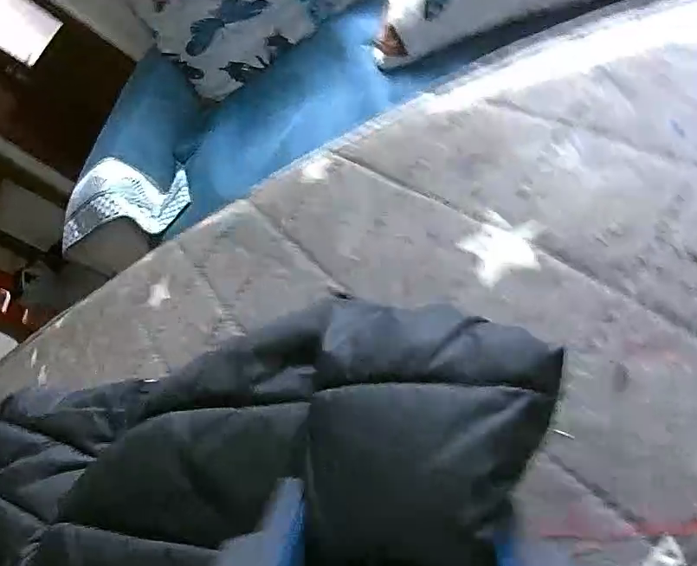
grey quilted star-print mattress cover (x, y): (x=690, y=241)
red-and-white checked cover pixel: not in this picture
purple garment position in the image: not in view
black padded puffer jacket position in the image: (x=388, y=430)
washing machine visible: 0
